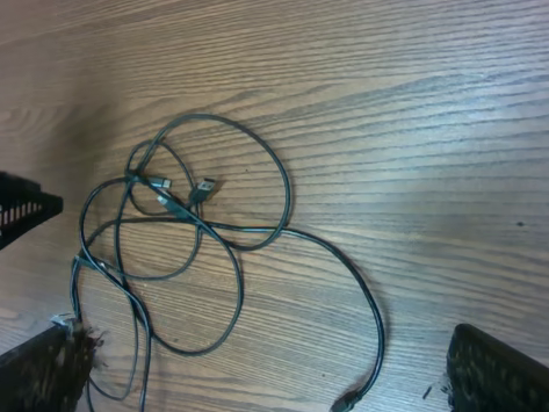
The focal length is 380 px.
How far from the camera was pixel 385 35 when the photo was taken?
289 mm

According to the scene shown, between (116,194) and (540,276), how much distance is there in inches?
16.03

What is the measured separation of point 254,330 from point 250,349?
22 mm

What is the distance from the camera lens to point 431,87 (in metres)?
0.278

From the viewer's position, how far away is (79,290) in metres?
0.474

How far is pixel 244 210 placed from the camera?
1.174ft

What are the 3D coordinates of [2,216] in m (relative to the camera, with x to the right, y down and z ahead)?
(-0.229, 0.009, 0.316)

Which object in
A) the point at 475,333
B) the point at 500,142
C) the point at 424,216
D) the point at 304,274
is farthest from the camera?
the point at 304,274

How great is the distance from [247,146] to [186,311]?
188mm

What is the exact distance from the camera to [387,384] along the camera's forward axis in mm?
314

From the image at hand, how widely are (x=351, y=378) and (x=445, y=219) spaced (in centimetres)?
15.9

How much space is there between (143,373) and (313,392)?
212 mm

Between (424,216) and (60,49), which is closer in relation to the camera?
(424,216)

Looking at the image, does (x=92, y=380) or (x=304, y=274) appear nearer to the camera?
(x=304, y=274)

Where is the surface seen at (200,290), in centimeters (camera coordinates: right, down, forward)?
(-7.7, 8.7, 39.0)

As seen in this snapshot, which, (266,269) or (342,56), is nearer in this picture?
(342,56)

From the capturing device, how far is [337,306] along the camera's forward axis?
1.073 ft

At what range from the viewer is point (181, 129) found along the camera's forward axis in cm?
38.1

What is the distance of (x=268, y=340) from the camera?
360mm

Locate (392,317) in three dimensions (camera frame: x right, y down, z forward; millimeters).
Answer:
(97, 91, 307)

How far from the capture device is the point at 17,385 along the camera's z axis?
7.0 cm

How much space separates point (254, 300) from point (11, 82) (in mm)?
438

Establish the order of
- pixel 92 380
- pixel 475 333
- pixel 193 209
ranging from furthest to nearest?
1. pixel 92 380
2. pixel 193 209
3. pixel 475 333
